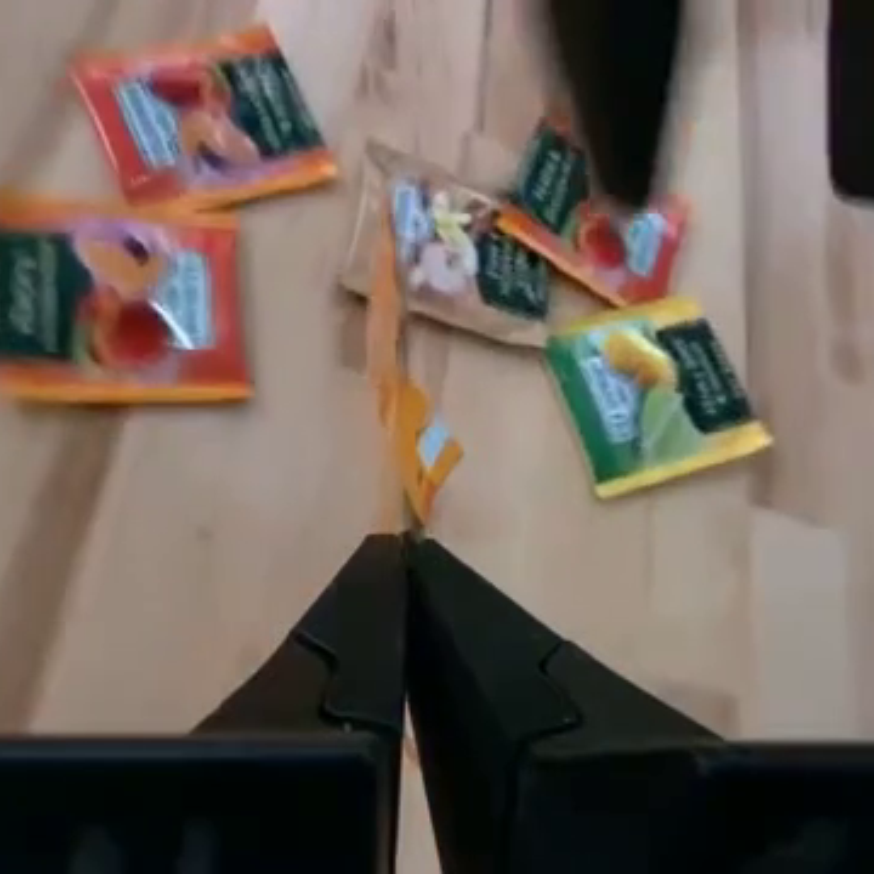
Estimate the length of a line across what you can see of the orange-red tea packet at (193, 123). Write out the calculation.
Physical size ≈ 7.2 cm
Edge pixels: (102, 140), (303, 104)
Size in pixels = √((303 − 102)² + (140 − 104)²) = 204 px
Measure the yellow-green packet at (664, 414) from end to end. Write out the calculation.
Physical size ≈ 6.4 cm
Edge pixels: (626, 309), (686, 474)
Size in pixels = √((686 − 626)² + (474 − 309)²) = 176 px
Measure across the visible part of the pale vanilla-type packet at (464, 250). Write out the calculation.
Physical size ≈ 7.5 cm
Edge pixels: (354, 214), (550, 279)
Size in pixels = √((550 − 354)² + (279 − 214)²) = 206 px
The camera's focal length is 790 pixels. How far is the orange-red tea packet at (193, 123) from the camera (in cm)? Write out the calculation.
Distance = focal length × physical size / size in pixels = 790 × 7.2 / 204 = 27.9 cm
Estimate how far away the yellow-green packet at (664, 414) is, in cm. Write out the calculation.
Distance = focal length × physical size / size in pixels = 790 × 6.4 / 176 = 28.7 cm
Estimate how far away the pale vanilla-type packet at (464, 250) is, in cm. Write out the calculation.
Distance = focal length × physical size / size in pixels = 790 × 7.5 / 206 = 28.8 cm
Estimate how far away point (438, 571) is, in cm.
9.3
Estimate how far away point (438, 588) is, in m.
0.088
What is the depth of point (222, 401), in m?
0.238
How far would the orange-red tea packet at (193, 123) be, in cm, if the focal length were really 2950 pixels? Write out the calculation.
Distance = focal length × physical size / size in pixels = 2950 × 7.2 / 204 = 104.1 cm
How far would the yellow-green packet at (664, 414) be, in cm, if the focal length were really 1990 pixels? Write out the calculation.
Distance = focal length × physical size / size in pixels = 1990 × 6.4 / 176 = 72.4 cm
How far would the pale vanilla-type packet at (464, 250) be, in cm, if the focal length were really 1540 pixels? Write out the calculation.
Distance = focal length × physical size / size in pixels = 1540 × 7.5 / 206 = 56.1 cm
